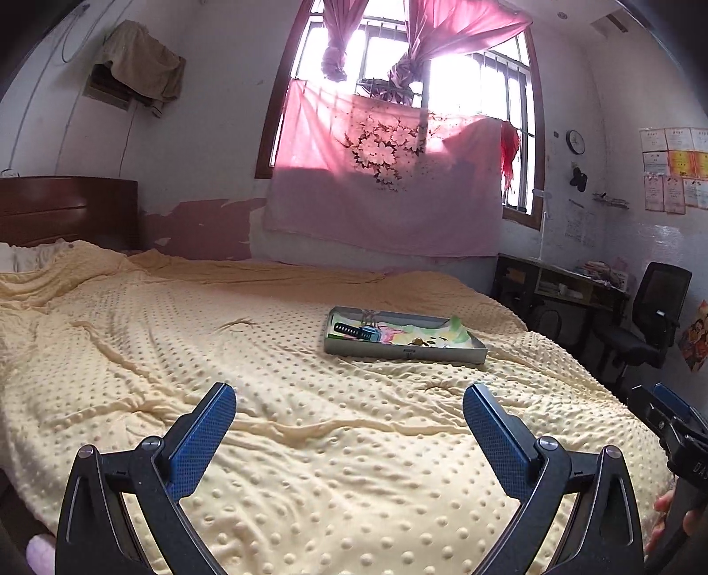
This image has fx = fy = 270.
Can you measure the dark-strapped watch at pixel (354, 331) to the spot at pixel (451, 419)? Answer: 0.247m.
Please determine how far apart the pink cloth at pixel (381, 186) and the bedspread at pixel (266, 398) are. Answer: 1.323m.
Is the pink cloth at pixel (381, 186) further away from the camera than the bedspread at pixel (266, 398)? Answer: Yep.
